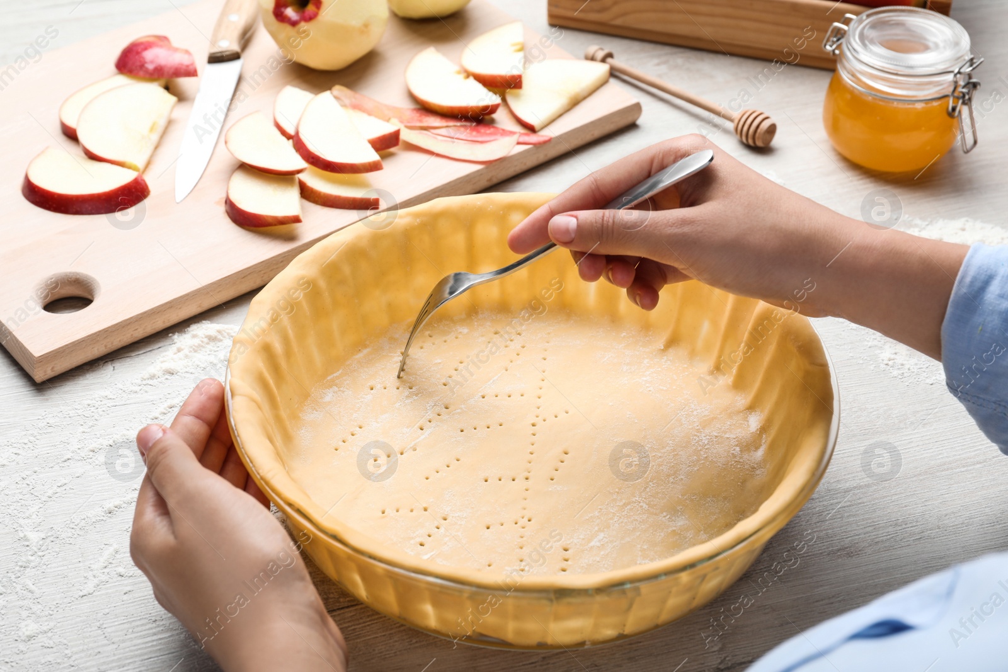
depth reading for the jar glass lid at (905, 50) - 722 mm.
the jar glass lid at (905, 50) real-world length - 72 mm.
the metal fork at (617, 203) depth value - 588 mm.
camera depth of the raw dough at (529, 443) - 598 mm.
the glass honey jar at (899, 87) breadth - 82 mm.
